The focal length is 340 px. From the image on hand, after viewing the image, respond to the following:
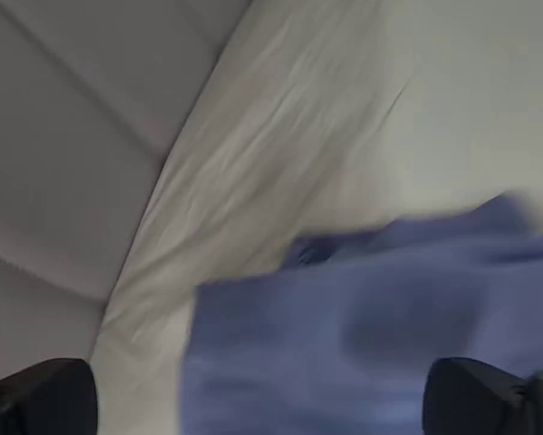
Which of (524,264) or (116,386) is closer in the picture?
(524,264)

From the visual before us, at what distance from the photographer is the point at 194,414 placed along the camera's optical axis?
0.205m

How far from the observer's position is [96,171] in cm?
27.5

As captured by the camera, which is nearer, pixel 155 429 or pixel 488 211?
pixel 488 211

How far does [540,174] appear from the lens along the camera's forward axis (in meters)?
0.180

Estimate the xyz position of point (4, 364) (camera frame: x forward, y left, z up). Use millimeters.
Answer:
(201, 211, -119)

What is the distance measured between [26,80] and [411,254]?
0.302m

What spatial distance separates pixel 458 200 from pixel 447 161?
32 mm

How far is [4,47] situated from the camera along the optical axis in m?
0.185

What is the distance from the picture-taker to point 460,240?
0.184 m

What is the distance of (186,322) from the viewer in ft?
0.861

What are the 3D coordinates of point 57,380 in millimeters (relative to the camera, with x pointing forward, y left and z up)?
(68, 53, -41)

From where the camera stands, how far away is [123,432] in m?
0.241

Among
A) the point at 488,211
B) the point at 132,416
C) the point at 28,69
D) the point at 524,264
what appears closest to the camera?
the point at 524,264

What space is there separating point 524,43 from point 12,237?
1.467ft

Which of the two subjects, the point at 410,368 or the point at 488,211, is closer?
the point at 410,368

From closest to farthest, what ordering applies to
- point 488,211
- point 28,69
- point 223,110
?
1. point 488,211
2. point 28,69
3. point 223,110

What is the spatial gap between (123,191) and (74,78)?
115 millimetres

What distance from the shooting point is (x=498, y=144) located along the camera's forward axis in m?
0.202

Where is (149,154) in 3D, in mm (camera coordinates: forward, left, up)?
(325, 122, 63)

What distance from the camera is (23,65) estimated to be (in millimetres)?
202

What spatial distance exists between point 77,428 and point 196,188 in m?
0.271

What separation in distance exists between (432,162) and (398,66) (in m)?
0.107
